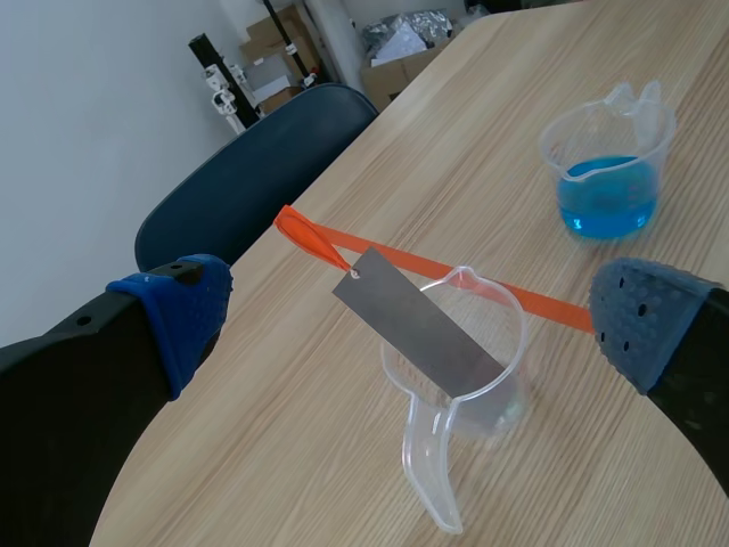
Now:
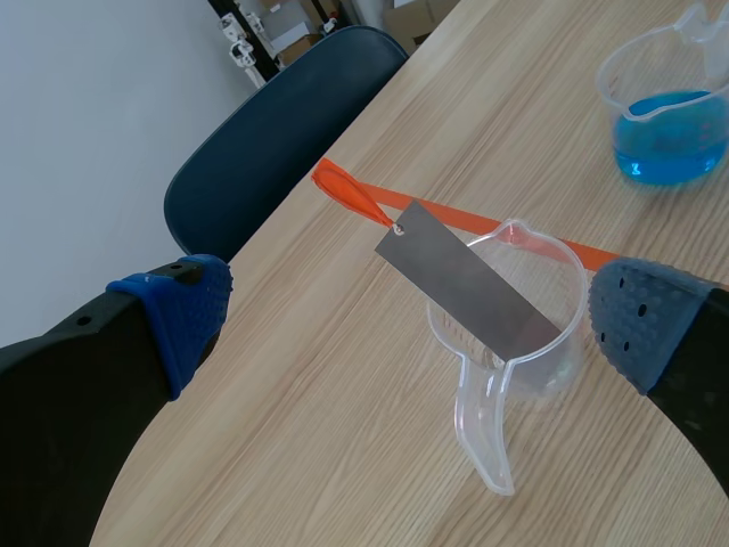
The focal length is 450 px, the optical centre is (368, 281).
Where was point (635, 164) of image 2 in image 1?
[576, 220]
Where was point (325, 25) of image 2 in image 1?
[305, 79]
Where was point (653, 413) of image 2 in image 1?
[592, 450]
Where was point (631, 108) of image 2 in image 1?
[570, 170]
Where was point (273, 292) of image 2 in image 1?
[239, 332]
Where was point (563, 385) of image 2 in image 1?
[511, 425]
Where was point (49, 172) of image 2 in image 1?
[20, 208]
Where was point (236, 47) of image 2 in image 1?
[218, 95]
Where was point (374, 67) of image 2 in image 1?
[346, 121]
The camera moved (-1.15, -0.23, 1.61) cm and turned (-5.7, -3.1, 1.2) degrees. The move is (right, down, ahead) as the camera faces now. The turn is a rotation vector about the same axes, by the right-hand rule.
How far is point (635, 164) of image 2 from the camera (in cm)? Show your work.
Same point in image 1: (576, 220)
Lens distortion: small
Corrected for the turn = (576, 220) rotated by (5.7, 3.1, -1.2) degrees = (609, 166)
Parallax in x = 609 - 635 = -26 px
Pixels from centre = 609 - 368 = 241 px
Depth = (focal length · move right - pixels from centre · move ahead) / parallax = (450 · (-1.15) - 241 · 1.61) / (-26) = (-517.5 - 388.01) / (-26) = -905.51 / (-26) = 34.8 cm
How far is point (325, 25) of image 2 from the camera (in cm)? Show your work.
Same point in image 1: (305, 79)
Lens distortion: small
Corrected for the turn = (305, 79) rotated by (5.7, 3.1, -1.2) degrees = (322, 25)
Parallax in x = 322 - 325 = -3 px, too small to triangulate
Depth ≈ 187.1 cm
